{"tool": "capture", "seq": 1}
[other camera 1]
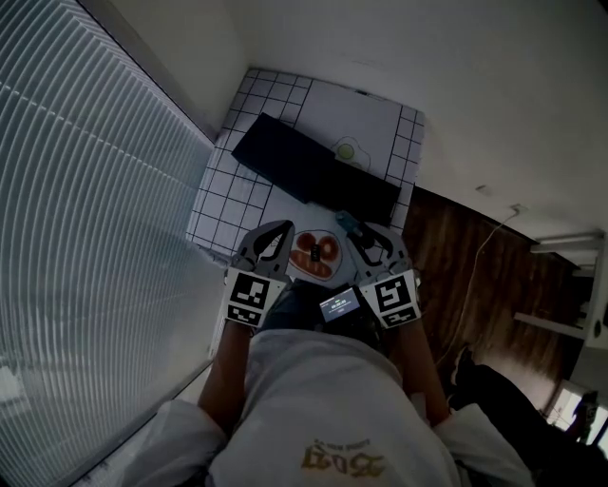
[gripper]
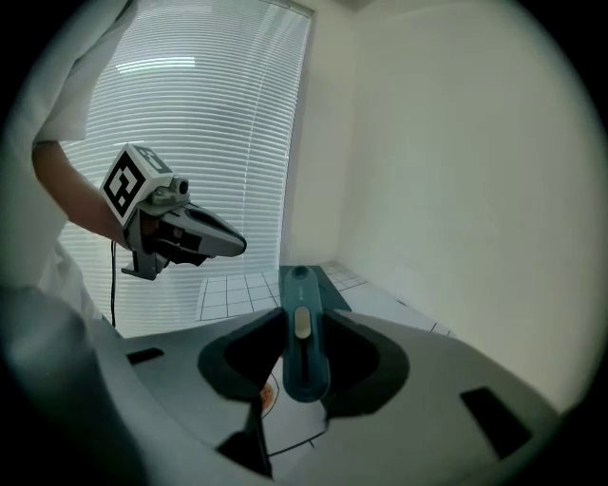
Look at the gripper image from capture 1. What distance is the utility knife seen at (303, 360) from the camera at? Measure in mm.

79

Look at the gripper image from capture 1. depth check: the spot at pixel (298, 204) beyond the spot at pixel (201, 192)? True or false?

True

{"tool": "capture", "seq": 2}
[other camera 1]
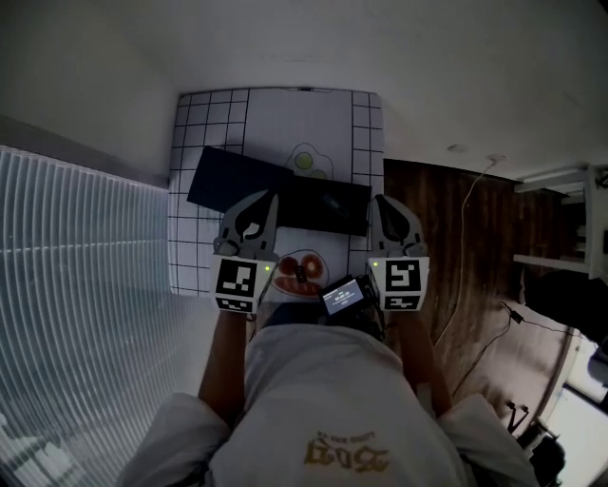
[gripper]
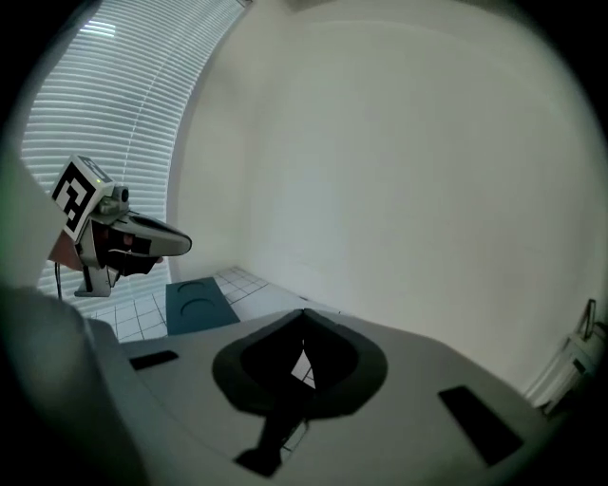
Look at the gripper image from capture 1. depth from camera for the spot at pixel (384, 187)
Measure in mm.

479

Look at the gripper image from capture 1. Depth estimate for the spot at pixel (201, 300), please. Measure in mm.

341

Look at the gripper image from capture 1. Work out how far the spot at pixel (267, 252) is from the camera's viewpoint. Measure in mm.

596

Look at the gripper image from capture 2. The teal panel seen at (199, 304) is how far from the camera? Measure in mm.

280

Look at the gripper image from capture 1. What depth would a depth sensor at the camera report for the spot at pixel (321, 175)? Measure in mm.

584

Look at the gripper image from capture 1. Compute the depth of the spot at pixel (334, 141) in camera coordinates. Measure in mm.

565

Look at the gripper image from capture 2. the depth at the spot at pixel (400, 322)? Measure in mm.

351

